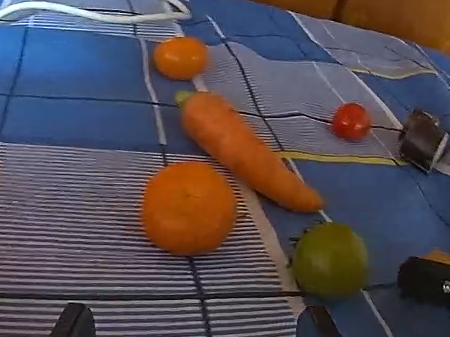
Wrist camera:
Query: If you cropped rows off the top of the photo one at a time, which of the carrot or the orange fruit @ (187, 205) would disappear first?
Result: the carrot
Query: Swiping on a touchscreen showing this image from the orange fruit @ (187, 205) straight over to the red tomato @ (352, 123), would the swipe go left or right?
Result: right
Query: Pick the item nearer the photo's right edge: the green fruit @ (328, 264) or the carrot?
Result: the green fruit
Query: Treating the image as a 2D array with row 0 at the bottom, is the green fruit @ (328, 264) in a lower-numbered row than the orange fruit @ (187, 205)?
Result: yes
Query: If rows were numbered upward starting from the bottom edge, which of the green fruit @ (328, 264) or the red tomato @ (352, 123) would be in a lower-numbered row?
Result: the green fruit
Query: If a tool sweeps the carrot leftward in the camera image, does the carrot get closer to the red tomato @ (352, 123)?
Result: no
